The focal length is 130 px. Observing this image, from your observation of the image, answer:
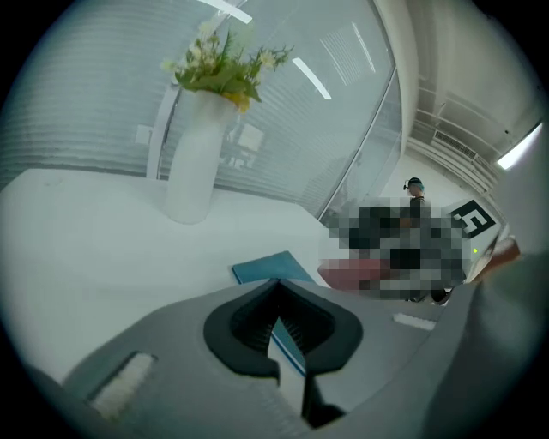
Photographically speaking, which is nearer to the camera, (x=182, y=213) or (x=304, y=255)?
(x=182, y=213)

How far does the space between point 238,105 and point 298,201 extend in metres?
0.65

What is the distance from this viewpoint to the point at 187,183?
0.21 meters

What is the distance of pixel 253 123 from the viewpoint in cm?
38.6

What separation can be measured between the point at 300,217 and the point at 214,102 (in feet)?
1.80

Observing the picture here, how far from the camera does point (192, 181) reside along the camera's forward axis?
8.44 inches

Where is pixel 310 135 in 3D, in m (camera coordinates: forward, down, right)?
(0.544, -0.392, 0.177)

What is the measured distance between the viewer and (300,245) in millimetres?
396

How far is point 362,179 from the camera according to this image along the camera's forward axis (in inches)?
46.72

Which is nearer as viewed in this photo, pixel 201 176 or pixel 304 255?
pixel 201 176

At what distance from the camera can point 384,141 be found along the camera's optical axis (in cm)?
105.6

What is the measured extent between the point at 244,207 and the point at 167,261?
0.30 meters

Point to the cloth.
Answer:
[351, 273]

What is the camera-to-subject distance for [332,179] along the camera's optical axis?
34.01 inches

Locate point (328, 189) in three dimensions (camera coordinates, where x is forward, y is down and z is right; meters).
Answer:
(0.899, -0.209, 0.406)

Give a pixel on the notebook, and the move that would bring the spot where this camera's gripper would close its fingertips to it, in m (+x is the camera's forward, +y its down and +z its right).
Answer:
(265,269), offset (0.133, 0.049, -0.024)

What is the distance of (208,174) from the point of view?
0.23 m

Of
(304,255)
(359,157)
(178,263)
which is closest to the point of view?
(178,263)

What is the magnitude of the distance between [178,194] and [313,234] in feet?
1.54
